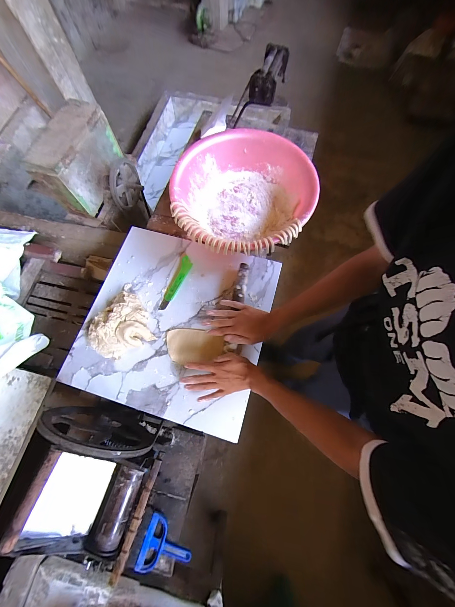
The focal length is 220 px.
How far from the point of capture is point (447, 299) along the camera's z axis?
0.759ft

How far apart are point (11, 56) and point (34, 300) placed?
126.5 cm

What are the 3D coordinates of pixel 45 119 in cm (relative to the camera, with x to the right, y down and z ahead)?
(-111.8, -112.9, 136.8)

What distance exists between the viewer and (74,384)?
0.58 m

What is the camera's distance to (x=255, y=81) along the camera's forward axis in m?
0.59

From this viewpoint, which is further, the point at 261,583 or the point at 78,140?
the point at 261,583

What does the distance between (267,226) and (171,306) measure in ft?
1.29

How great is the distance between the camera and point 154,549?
2.085 feet

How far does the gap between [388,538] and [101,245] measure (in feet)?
3.83

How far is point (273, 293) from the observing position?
0.64 m

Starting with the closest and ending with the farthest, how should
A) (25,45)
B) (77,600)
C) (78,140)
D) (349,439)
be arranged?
(349,439)
(77,600)
(78,140)
(25,45)

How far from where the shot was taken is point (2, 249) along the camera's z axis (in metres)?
0.83

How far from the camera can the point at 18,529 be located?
40.7 cm

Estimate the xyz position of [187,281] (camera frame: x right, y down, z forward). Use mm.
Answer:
(-116, -66, 656)

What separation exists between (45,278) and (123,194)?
0.58 metres

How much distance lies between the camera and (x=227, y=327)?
56.4 cm

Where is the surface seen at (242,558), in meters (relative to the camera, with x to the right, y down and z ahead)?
(0.080, 1.357, 1.188)

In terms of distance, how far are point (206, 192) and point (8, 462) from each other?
1.07 metres

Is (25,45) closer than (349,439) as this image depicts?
No

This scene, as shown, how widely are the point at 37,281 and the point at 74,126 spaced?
726 mm

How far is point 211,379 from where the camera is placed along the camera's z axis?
20.72 inches

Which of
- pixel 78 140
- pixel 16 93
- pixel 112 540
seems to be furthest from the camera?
pixel 16 93

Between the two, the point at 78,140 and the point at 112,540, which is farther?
the point at 78,140
